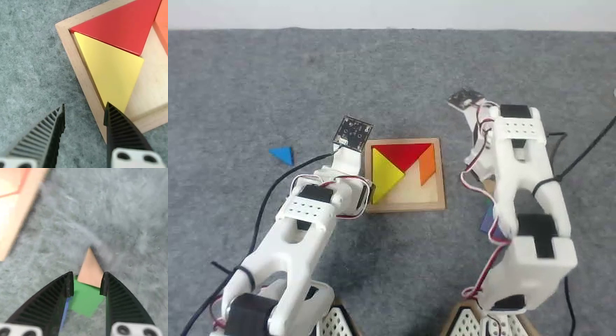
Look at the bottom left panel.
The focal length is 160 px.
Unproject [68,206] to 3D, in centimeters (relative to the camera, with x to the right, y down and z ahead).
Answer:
(-1.3, -3.8, 13.0)

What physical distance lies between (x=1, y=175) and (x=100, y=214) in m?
0.08

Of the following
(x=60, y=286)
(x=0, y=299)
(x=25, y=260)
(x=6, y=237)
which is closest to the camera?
(x=60, y=286)

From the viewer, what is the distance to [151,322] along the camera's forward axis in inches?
3.15

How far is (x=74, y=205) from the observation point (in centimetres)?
12.9

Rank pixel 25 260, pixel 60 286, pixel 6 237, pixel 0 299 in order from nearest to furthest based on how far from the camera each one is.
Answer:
pixel 60 286
pixel 6 237
pixel 25 260
pixel 0 299

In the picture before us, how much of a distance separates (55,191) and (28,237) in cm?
4.8

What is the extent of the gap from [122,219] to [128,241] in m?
0.02

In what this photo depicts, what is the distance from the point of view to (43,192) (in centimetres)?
12.6

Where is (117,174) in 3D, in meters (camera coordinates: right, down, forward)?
(0.025, -0.058, 0.118)

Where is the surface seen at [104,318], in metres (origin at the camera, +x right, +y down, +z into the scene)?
(0.025, 0.079, 0.187)

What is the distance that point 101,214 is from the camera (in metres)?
0.13

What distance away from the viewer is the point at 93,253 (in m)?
0.15

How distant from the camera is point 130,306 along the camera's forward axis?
9.2 centimetres

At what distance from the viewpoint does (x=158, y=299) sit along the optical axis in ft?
0.56

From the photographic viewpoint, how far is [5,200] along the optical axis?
12.7 centimetres

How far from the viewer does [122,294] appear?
0.10 meters

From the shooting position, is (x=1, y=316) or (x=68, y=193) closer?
(x=68, y=193)

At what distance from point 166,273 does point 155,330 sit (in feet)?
0.32

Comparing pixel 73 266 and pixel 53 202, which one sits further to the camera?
pixel 73 266

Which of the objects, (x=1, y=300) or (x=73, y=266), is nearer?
(x=73, y=266)

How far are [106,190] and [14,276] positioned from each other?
0.12 metres
